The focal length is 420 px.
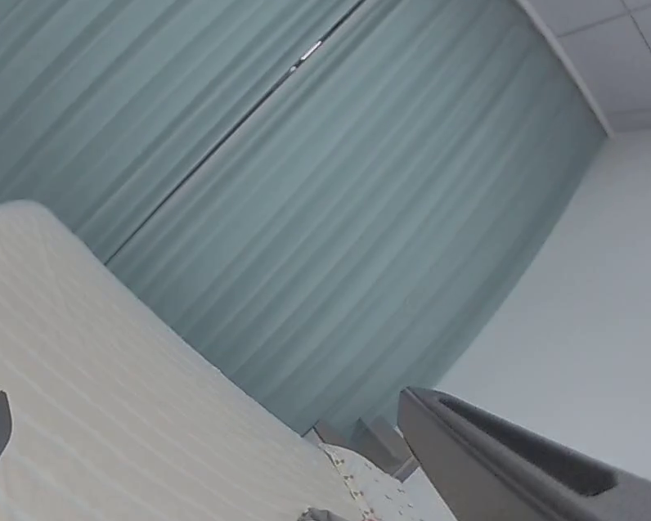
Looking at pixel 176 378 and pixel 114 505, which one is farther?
pixel 176 378

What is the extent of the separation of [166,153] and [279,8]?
0.84 m

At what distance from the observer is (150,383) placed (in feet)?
3.09

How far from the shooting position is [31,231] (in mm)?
992

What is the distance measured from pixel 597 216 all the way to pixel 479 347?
3.146ft

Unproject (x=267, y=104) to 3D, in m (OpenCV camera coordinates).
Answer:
(-0.234, -0.677, 1.761)

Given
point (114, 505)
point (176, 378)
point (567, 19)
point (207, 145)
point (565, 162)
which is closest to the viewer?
point (114, 505)

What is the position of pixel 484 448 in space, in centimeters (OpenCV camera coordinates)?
(3.2, 3.6, 8.1)

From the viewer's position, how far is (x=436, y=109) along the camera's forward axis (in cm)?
206.9

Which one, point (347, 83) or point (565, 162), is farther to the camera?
point (565, 162)

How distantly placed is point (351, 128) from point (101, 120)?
3.675 ft

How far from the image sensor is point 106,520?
1.497 ft

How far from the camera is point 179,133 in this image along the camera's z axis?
1.65m

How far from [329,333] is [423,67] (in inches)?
53.92

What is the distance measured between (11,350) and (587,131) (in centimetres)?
304.3

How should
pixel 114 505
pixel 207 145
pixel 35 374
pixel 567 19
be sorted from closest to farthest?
1. pixel 114 505
2. pixel 35 374
3. pixel 207 145
4. pixel 567 19

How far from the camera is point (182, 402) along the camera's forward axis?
100.5cm

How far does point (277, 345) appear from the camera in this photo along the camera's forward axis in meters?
1.98

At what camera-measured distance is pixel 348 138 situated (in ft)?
6.31

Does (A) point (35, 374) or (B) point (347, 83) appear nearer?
(A) point (35, 374)

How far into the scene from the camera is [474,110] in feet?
7.07

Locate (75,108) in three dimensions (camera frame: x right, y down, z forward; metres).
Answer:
(-1.015, -0.621, 1.467)

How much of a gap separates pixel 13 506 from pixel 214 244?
4.928 ft
